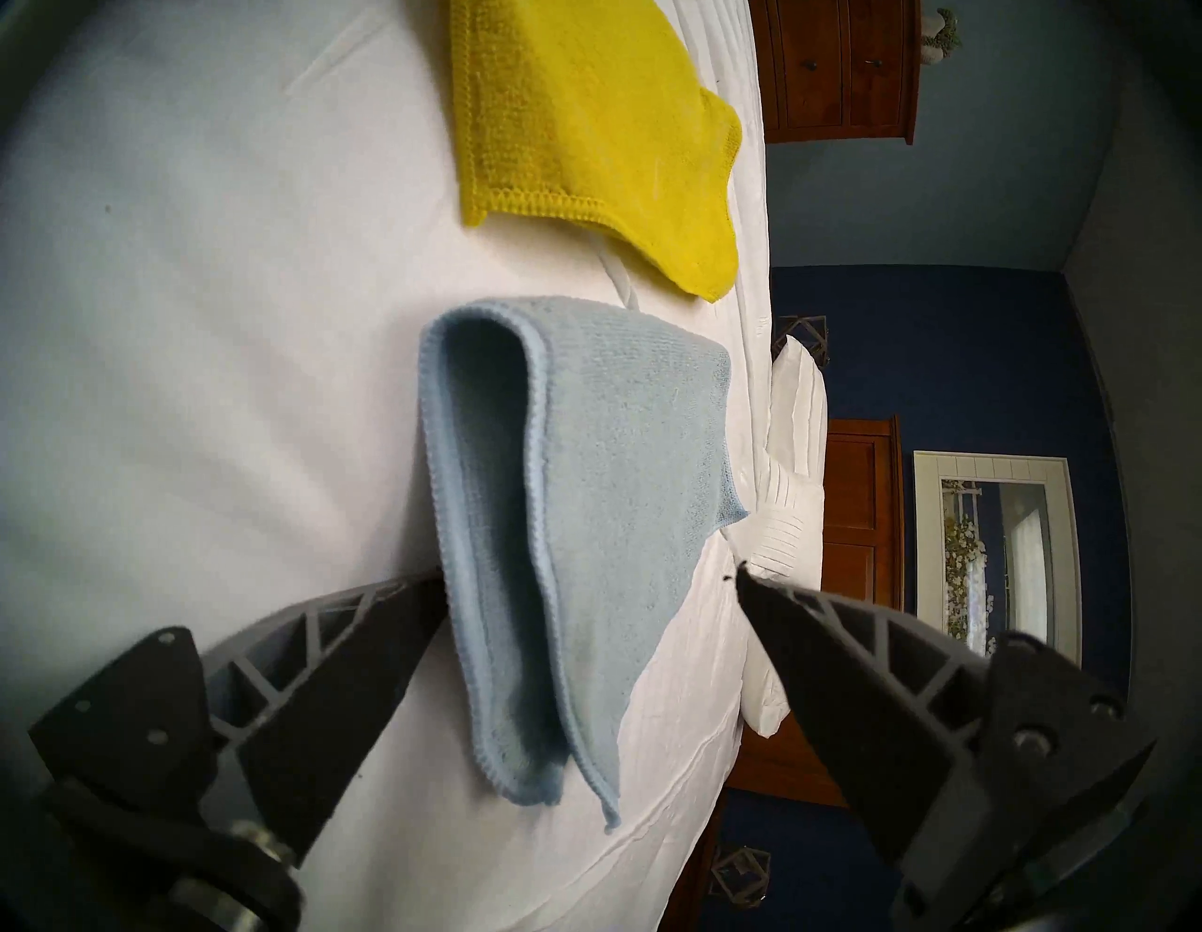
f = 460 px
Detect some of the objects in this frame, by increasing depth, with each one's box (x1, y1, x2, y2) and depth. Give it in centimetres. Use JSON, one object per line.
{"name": "yellow cloth", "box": [451, 0, 741, 301], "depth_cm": 13.5}
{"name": "white pillow", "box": [726, 337, 828, 738], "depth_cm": 113.4}
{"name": "wooden dresser", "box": [749, 0, 921, 144], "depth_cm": 126.2}
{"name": "framed picture", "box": [914, 451, 1081, 663], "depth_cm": 163.8}
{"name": "wooden dresser", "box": [659, 417, 904, 932], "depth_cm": 176.3}

